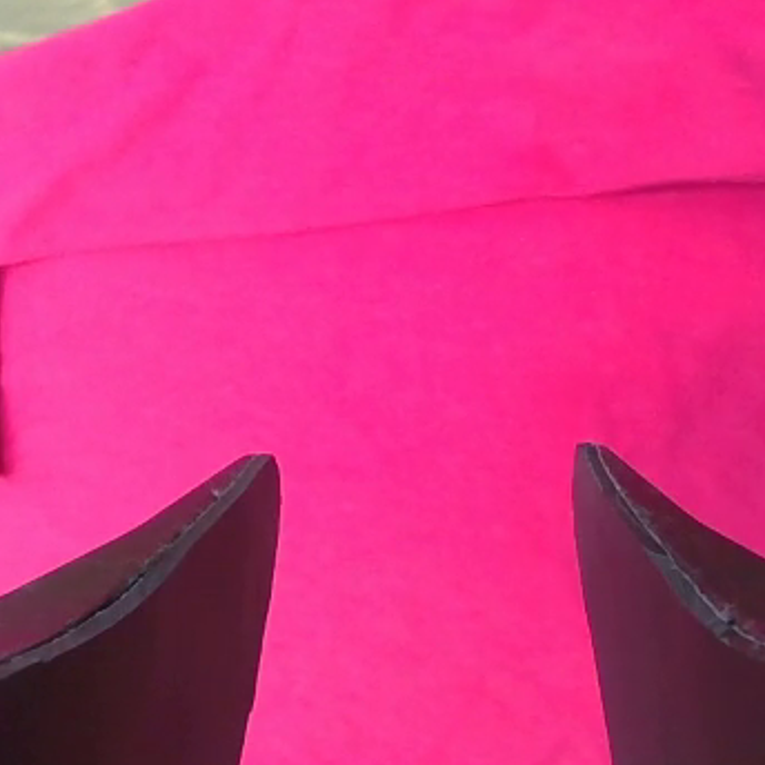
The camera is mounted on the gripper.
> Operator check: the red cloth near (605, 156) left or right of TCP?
Pretty sure it's right.
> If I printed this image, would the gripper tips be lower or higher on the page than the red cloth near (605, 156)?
The gripper tips are lower in the image.
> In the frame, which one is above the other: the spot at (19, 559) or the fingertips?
The fingertips appear above the spot at (19, 559) in the frame.
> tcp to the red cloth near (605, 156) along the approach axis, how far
Around 12.0 cm to go.
